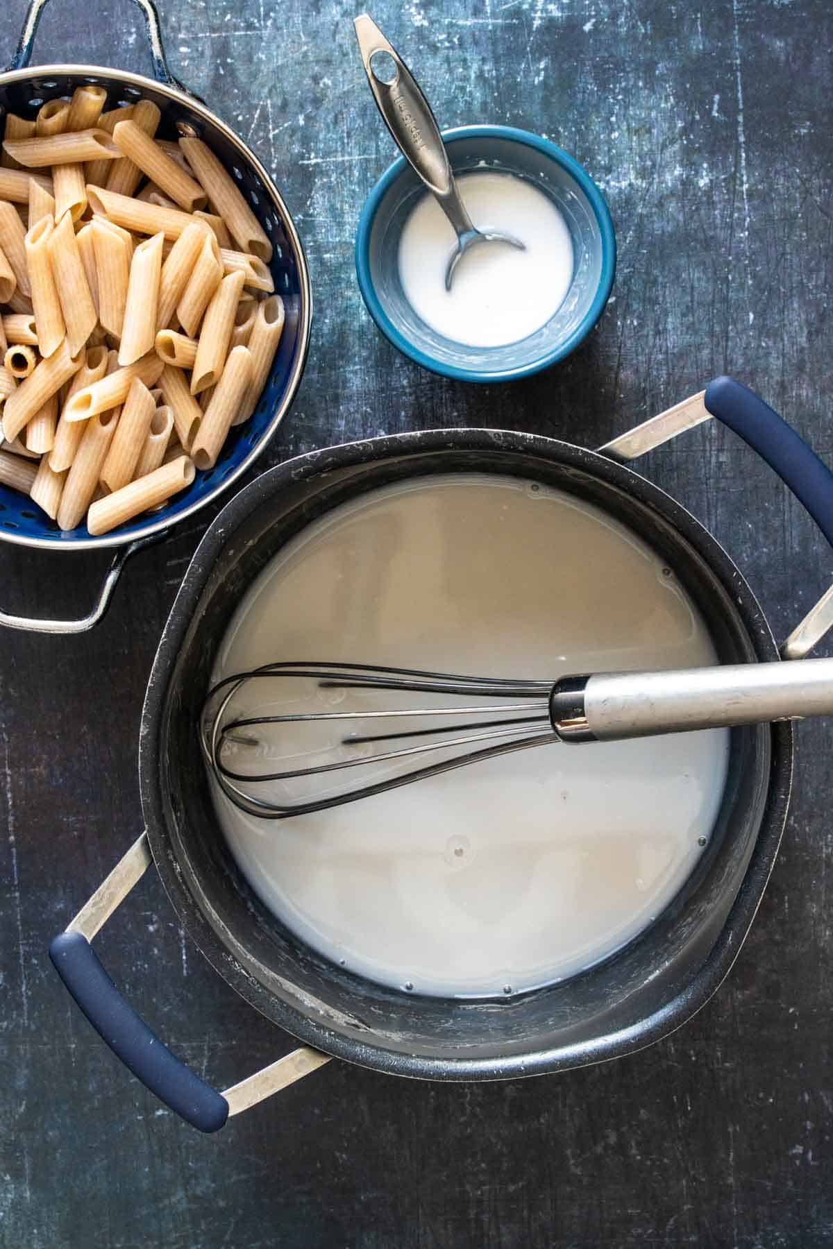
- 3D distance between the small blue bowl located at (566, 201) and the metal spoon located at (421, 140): 6.9 cm
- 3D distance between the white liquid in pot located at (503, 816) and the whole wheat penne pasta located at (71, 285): 27.5 cm
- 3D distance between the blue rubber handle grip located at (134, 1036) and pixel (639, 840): 22.1 cm
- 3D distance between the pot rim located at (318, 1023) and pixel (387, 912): 7.5 cm
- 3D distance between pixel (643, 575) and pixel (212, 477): 18.0 cm
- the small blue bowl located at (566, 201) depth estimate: 65.9 cm
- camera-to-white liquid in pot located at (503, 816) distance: 68.1 cm
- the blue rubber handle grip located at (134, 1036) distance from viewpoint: 59.5 cm
